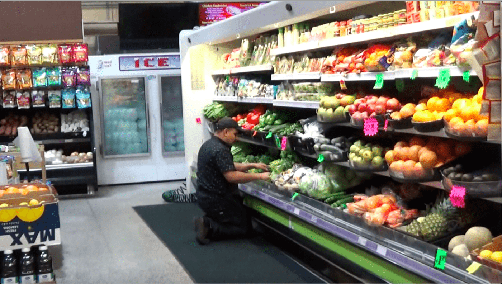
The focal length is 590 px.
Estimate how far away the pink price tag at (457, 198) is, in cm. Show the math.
Edges: (457, 185), (457, 207)
Physical size ≈ 12.5 cm
Size in the image = 207 - 185 = 22 px
Depth = focal length × physical size / size in the image = 590 × 12.5 / 22 = 335.2 cm
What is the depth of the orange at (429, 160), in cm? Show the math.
Edges: (419, 159), (437, 159)
Physical size ≈ 11.5 cm
Size in the image = 437 - 419 = 18 px
Depth = focal length × physical size / size in the image = 590 × 11.5 / 18 = 376.9 cm
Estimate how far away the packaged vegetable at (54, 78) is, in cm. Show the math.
Edges: (53, 67), (53, 86)
Physical size ≈ 29.4 cm
Size in the image = 86 - 67 = 19 px
Depth = focal length × physical size / size in the image = 590 × 29.4 / 19 = 912.9 cm
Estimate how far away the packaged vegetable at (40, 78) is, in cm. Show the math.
Edges: (39, 68), (39, 87)
Physical size ≈ 29.7 cm
Size in the image = 87 - 68 = 19 px
Depth = focal length × physical size / size in the image = 590 × 29.7 / 19 = 922.3 cm
